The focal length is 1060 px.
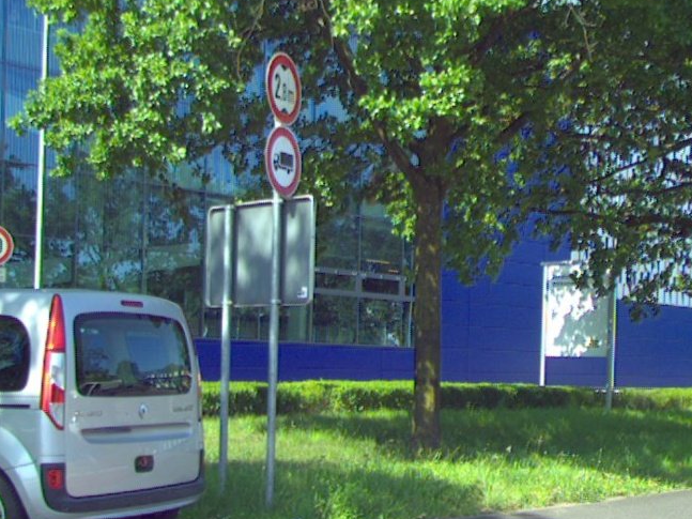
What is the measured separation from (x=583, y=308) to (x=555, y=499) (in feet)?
66.1

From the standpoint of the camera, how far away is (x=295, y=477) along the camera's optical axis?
10.6 m

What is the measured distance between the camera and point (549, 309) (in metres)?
31.0

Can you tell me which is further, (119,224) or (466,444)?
(119,224)

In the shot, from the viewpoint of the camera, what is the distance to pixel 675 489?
1183 cm

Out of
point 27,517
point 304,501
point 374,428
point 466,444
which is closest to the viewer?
point 27,517

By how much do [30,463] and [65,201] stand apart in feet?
183

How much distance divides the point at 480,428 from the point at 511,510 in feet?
37.1

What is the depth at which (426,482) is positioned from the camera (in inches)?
409

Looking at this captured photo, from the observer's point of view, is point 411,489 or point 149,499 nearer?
point 149,499

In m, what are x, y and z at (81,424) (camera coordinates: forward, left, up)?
(6.52, 1.67, -0.99)

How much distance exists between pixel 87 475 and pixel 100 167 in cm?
1276

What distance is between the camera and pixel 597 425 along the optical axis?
22680 millimetres

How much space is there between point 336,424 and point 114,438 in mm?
13178

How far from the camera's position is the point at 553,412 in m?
25.2

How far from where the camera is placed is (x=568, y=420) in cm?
2387

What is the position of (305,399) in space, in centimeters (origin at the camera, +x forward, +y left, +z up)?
(2234, 87, -287)

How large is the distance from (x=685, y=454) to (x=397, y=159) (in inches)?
249

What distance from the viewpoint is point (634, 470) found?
42.8ft

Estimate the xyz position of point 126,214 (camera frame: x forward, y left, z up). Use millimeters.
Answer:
(55979, 11649, 2288)

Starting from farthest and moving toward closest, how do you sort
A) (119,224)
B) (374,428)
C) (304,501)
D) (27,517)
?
1. (119,224)
2. (374,428)
3. (304,501)
4. (27,517)

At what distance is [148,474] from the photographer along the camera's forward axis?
6940mm

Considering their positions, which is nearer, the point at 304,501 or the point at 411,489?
the point at 304,501
